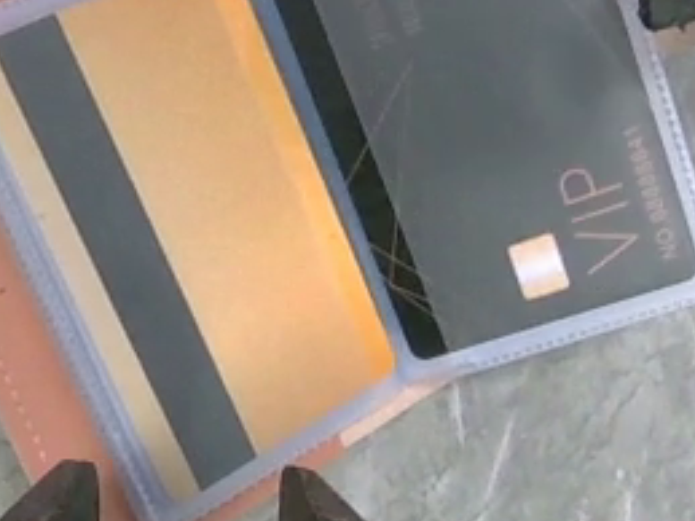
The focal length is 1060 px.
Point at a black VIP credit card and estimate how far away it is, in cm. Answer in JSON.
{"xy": [446, 1], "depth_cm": 17.9}
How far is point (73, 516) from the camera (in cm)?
12.4
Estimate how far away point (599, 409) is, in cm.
24.4
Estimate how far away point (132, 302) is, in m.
0.182
